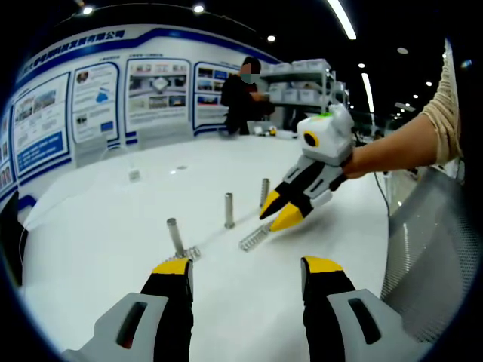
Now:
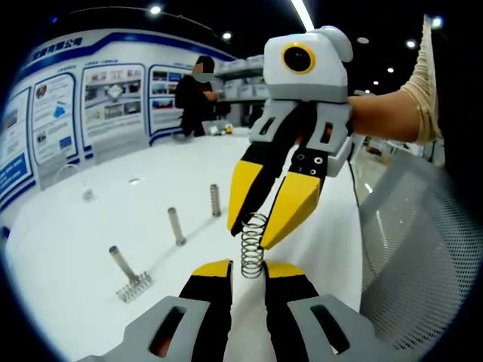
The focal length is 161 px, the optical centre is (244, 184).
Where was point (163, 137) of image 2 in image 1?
[208, 132]
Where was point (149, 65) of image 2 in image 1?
[194, 62]
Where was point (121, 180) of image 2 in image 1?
[168, 166]
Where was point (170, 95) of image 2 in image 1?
[216, 92]
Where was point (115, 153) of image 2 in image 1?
[160, 141]
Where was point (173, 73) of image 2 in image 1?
[218, 71]
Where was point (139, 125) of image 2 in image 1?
[183, 118]
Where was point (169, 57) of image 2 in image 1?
[215, 56]
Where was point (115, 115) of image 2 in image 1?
[160, 106]
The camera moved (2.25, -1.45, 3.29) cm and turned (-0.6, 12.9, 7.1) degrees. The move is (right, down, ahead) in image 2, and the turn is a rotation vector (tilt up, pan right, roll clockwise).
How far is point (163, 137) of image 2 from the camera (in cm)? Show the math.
Match in image 1: (208, 132)
Lens distortion: too large to triangulate
Estimated depth: about 214.5 cm
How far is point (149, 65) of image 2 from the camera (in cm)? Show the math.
Match in image 1: (194, 62)
Lens distortion: too large to triangulate
Estimated depth: about 149.2 cm
